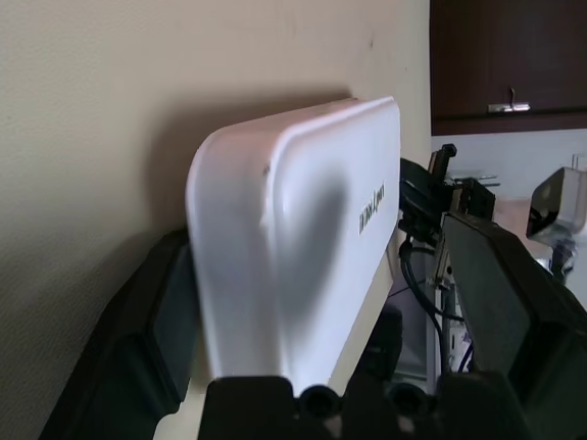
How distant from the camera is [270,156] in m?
0.097

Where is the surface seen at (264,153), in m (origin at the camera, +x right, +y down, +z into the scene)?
(-0.007, -0.016, 0.097)

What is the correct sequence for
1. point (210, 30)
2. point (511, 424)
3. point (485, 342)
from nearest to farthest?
1. point (511, 424)
2. point (485, 342)
3. point (210, 30)

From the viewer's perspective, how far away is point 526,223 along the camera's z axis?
0.286 metres

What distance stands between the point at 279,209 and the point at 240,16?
3.48 inches

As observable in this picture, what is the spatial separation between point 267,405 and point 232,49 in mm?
123

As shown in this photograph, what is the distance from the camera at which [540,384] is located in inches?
2.97

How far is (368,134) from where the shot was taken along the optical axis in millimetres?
179

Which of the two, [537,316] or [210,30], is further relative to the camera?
[210,30]

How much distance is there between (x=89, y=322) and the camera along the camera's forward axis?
0.323 feet

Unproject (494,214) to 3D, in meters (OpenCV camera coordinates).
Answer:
(0.157, -0.004, 0.311)

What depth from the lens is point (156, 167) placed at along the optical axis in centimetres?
11.4

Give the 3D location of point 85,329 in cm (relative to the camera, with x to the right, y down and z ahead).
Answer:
(-5.0, 2.6, 9.8)

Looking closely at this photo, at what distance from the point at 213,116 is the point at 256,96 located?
1.22 inches

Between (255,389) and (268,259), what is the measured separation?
39 millimetres

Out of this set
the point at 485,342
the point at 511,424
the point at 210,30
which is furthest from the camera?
the point at 210,30

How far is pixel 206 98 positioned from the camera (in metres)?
0.133

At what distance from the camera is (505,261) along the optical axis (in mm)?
87

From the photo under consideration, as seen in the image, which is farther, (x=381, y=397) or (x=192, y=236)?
(x=192, y=236)

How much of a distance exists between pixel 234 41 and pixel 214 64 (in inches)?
0.65

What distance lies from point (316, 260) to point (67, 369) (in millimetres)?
72

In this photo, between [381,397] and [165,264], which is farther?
[165,264]

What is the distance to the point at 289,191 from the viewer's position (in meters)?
0.103
